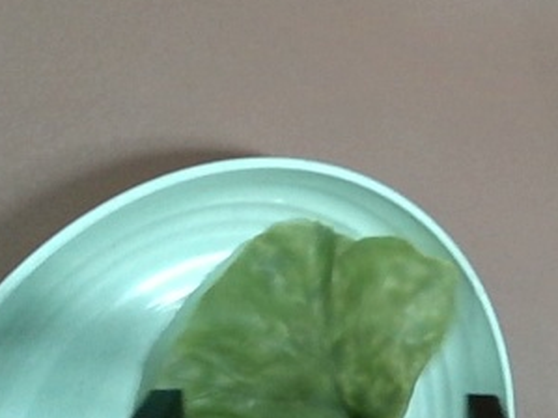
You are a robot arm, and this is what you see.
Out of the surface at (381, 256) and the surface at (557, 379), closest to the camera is the surface at (381, 256).
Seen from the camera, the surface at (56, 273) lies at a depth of 19.5 cm.
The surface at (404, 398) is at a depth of 17.7 cm.
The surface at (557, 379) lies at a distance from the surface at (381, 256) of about 16.1 cm.
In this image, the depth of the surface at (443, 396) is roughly 26.5 cm.
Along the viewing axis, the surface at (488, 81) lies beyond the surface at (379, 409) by 10.7 cm.
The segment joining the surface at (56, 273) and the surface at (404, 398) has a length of 9.4 cm.
